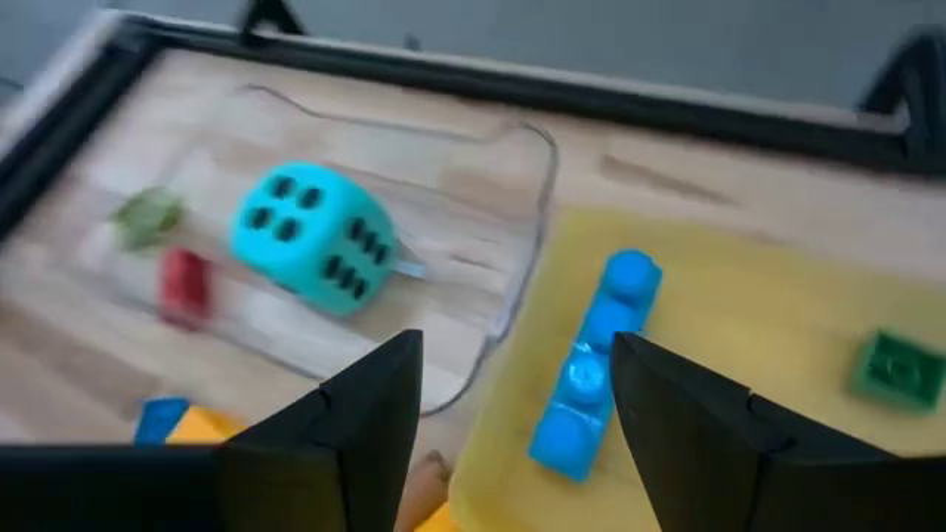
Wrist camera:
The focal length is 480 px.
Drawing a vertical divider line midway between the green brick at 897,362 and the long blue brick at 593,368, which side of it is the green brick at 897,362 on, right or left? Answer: right
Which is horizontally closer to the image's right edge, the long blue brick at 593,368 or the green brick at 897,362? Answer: the green brick
